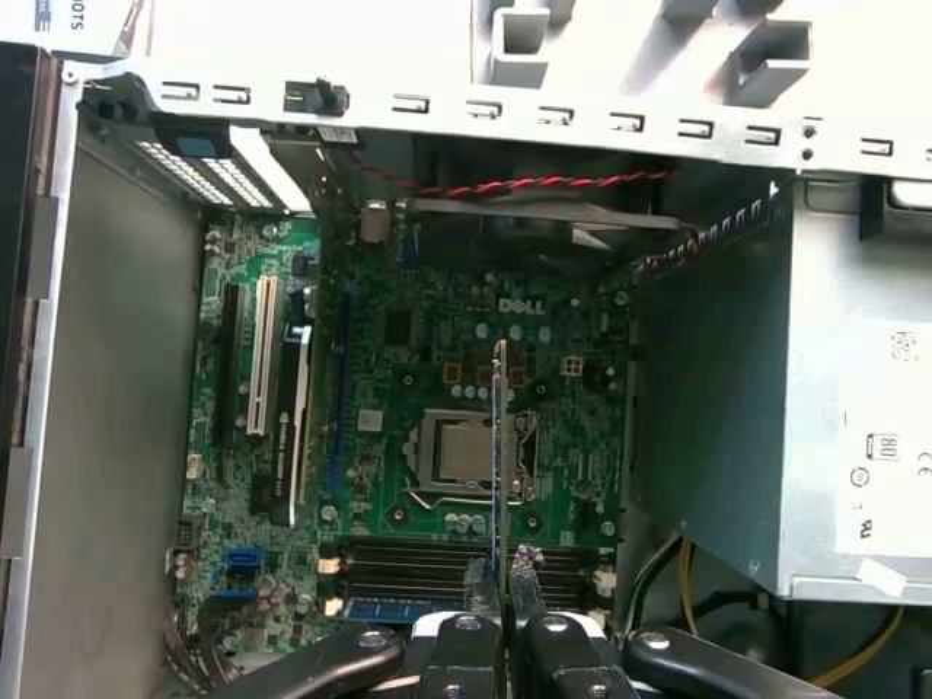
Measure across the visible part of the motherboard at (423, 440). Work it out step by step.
Physical size ≈ 24.2 cm
Opposite edges: (190, 430), (620, 450)
Size in pixels = √((620 - 190)² + (450 - 430)²) = 430 px
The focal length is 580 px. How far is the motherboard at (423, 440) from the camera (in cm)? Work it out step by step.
Depth = focal length · physical size / size in pixels = 580 · 24.2 / 430 = 32.6 cm
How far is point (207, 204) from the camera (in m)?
0.319
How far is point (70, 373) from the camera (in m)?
0.222
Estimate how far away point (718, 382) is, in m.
0.240
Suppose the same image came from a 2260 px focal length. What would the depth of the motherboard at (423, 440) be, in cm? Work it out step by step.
Depth = focal length · physical size / size in pixels = 2260 · 24.2 / 430 = 127.2 cm
